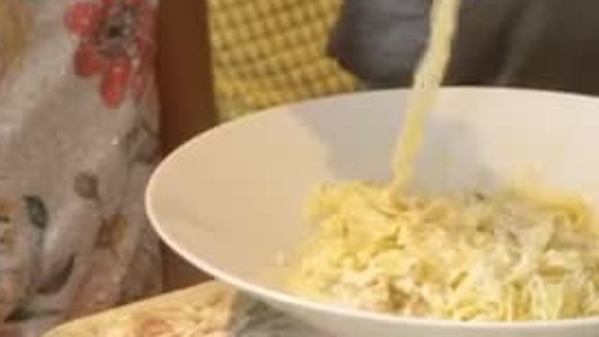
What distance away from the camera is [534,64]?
4.26ft

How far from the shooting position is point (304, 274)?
96 centimetres

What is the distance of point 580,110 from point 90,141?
0.37 m

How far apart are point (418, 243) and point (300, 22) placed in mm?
807

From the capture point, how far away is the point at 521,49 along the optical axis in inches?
50.8

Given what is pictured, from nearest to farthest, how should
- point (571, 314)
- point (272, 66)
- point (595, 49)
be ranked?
point (571, 314), point (595, 49), point (272, 66)

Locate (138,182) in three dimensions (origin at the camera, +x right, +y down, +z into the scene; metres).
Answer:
(-0.11, 0.01, 1.37)

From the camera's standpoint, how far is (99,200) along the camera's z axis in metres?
1.33

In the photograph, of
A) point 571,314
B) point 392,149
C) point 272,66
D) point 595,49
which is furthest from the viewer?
point 272,66

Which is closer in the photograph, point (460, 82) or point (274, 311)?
point (274, 311)

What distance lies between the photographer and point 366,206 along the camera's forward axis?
0.99m

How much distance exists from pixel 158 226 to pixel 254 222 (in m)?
0.08

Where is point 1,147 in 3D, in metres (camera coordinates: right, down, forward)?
(-0.19, -0.01, 1.26)

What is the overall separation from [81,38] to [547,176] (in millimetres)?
365

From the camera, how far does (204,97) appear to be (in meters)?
1.41

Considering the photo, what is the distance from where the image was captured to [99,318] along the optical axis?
100 cm

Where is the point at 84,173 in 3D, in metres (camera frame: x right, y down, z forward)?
(-0.15, 0.00, 1.31)

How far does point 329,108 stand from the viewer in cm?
108

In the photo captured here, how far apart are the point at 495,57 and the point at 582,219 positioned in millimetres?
315

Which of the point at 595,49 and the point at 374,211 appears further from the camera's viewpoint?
the point at 595,49

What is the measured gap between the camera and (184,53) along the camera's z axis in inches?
55.0

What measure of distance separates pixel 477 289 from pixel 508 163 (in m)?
0.18

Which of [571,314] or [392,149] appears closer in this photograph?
[571,314]
